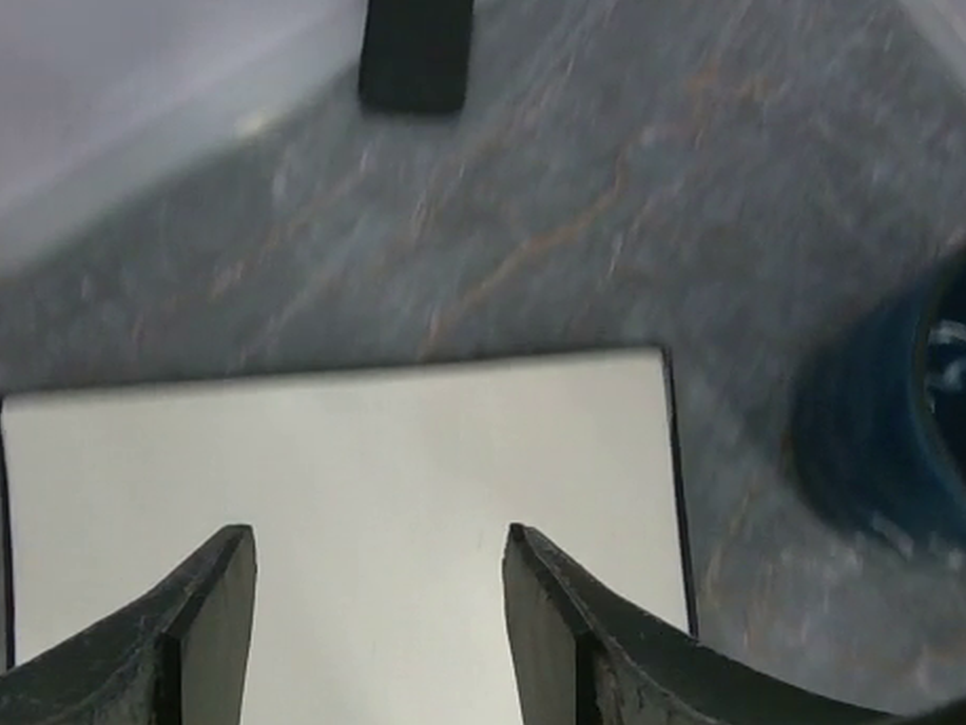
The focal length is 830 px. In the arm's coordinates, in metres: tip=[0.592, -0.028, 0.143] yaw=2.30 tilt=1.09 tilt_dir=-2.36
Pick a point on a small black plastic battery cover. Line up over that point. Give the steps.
Small black plastic battery cover: pixel (418, 26)
Spot straight below the gripper: (415, 577)
Error right in the image: about 0.004 m
Error up in the image: about 0.198 m
Image right, in the arm's axes = (cos(yaw), sin(yaw)) = (cos(2.30), sin(2.30)) = (-0.666, 0.746)
Image up, in the arm's axes = (-sin(yaw), cos(yaw)) = (-0.746, -0.666)
Move = error right * image right + error up * image up = 0.004 * (-0.666, 0.746) + 0.198 * (-0.746, -0.666) = (-0.150, -0.129) m
Target = tip + move = (0.592, -0.028) + (-0.150, -0.129) = (0.442, -0.157) m
Length of the move = sqrt((-0.150)^2 + (-0.129)^2) = 0.198 m
Lined up already (within 0.02 m)? 0.198 >= 0.02, so no
